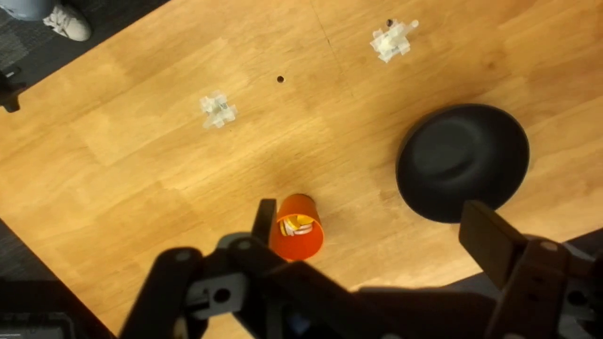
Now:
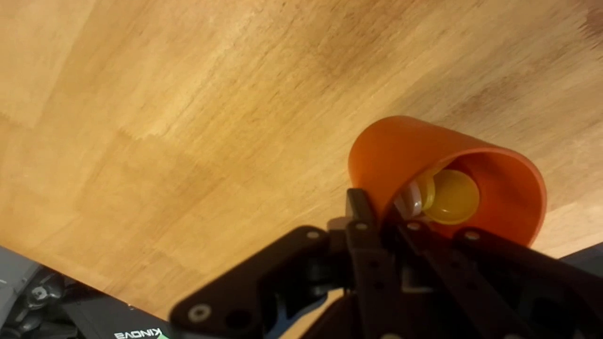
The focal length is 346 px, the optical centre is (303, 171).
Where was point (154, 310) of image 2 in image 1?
[101, 312]
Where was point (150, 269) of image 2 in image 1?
[119, 275]
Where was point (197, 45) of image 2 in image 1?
[221, 156]
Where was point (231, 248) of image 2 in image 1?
hidden
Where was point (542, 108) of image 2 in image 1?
[364, 224]
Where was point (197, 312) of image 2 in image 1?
on the gripper
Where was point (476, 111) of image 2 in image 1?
[337, 218]
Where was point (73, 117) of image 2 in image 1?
[135, 167]
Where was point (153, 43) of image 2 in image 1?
[200, 148]
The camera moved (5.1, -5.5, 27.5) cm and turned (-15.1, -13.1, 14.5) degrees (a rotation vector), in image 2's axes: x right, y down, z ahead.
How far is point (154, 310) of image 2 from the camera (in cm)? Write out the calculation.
Match in image 1: (101, 312)
Lens distortion: small
With the camera's turn undone = (101, 312) rotated by (15.1, 13.1, -14.5) degrees = (230, 236)
Shift in x = 230 − 154 = 76 px
Pixels from centre = 230 − 303 = -73 px
Depth = (focal length × move right − pixels from centre × move ahead) / shift = (346 × 5.1 − (-73) × 27.5) / 76 = (1764.6 − (-2007.5)) / 76 = 3772.1 / 76 = 49.6 cm
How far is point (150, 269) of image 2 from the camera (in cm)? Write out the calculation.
Match in image 1: (119, 275)
Lens distortion: small
With the camera's turn undone = (119, 275) rotated by (15.1, 13.1, -14.5) degrees = (233, 205)
Shift in x = 233 − 150 = 83 px
Pixels from centre = 233 − 303 = -70 px
Depth = (focal length × move right − pixels from centre × move ahead) / shift = (346 × 5.1 − (-70) × 27.5) / 83 = (1764.6 − (-1925)) / 83 = 3689.6 / 83 = 44.5 cm
